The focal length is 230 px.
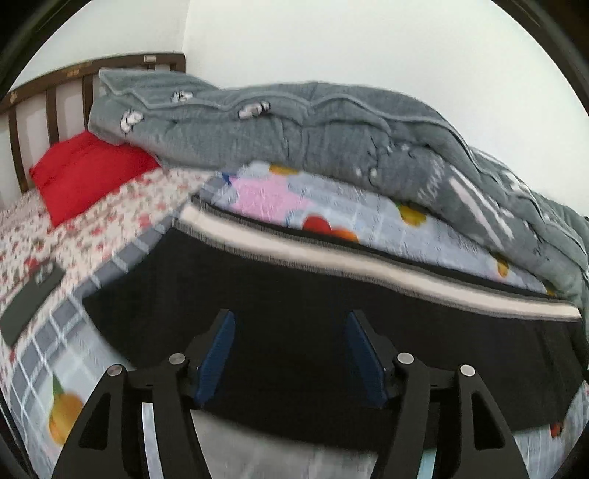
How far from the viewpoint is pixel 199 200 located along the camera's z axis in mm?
322

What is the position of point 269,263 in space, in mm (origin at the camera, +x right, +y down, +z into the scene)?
(-23, 7, 241)

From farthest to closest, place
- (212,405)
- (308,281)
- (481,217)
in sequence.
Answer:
(481,217) > (308,281) > (212,405)

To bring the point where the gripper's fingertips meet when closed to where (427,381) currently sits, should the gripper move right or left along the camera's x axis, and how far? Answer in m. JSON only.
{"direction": "right", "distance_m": 0.048}

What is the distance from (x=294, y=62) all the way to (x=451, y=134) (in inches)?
20.36

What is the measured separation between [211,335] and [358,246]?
0.24 meters

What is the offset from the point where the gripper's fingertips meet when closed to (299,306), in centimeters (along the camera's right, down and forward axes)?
(0.9, 1.2, 7.7)

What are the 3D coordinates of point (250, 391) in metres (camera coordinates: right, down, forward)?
(-0.030, 0.100, 0.144)

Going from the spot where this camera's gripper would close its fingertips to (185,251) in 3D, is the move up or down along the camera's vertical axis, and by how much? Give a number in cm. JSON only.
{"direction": "up", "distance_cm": 4.0}

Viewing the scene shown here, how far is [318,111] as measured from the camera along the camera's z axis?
37.2 cm

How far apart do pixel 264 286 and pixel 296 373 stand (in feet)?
0.29

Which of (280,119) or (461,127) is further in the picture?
(461,127)

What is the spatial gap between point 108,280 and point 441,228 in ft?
1.67

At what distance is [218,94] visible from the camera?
402 millimetres

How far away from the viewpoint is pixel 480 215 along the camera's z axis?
287mm

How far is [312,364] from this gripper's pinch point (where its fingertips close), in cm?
6.6

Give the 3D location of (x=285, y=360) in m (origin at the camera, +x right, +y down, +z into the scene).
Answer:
(-0.005, 0.083, 0.166)

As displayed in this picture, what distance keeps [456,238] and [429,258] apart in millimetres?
97

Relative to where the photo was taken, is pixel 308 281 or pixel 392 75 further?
pixel 392 75

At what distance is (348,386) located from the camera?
6.12 inches

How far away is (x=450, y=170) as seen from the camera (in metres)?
0.30

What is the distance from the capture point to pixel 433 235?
331mm

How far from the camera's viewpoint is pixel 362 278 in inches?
9.75

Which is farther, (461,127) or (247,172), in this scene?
(461,127)

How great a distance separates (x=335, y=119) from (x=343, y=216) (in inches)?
7.91

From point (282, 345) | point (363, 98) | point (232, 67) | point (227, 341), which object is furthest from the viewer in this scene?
point (232, 67)

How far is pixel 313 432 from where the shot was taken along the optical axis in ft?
0.41
